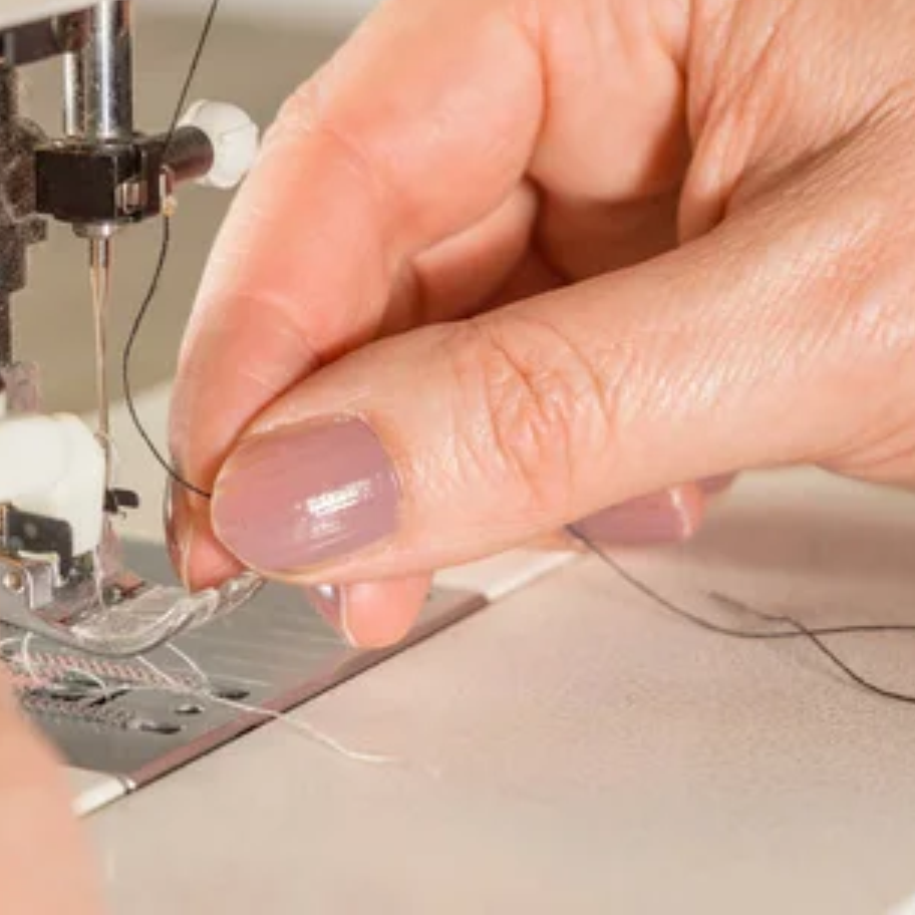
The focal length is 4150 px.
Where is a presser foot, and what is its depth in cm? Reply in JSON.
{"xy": [106, 600], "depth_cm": 51.3}
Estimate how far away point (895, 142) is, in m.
0.544
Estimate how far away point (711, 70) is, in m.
0.575
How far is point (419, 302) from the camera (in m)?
0.627
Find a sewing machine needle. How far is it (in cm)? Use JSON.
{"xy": [103, 341], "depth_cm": 52.0}
